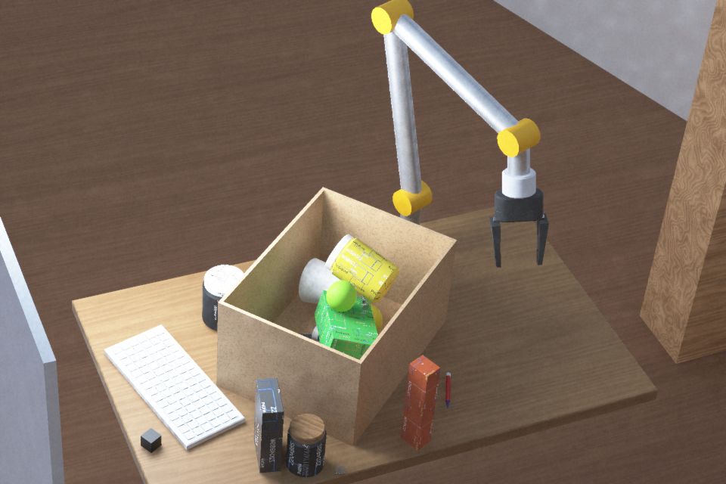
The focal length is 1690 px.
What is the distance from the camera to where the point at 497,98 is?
5.649 meters

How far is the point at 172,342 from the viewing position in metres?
3.315

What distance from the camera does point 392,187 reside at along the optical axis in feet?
17.234

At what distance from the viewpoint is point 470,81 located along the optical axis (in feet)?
10.593

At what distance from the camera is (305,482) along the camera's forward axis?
308.9 cm

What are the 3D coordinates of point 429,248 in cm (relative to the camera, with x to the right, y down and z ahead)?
(13.1, 1.3, 333.5)

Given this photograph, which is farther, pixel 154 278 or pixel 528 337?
pixel 154 278

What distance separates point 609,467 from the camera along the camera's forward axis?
14.557 feet

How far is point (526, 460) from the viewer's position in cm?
443.5

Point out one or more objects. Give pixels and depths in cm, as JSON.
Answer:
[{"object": "box", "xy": [268, 425], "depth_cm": 301.7}, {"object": "pen", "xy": [448, 389], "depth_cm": 328.3}]

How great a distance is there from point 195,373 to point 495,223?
0.650m

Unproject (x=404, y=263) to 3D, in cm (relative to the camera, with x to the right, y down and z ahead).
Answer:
(8.3, 4.3, 339.2)

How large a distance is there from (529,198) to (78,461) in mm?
1642

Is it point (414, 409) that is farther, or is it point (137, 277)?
point (137, 277)

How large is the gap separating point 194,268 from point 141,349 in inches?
63.74

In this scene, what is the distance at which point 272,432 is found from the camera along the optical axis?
3.031 m

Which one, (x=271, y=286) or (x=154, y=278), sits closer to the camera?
(x=271, y=286)

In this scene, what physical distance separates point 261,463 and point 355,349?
280mm
